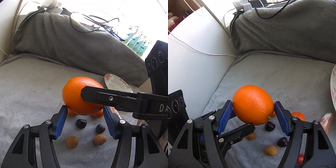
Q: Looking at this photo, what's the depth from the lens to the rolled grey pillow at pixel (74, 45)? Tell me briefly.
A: Around 261 millimeters.
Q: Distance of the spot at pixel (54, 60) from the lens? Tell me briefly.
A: The depth is 310 millimeters.
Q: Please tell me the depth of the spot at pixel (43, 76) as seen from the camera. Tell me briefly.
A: 234 millimeters from the camera.
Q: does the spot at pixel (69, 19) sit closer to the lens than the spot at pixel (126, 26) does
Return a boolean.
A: True
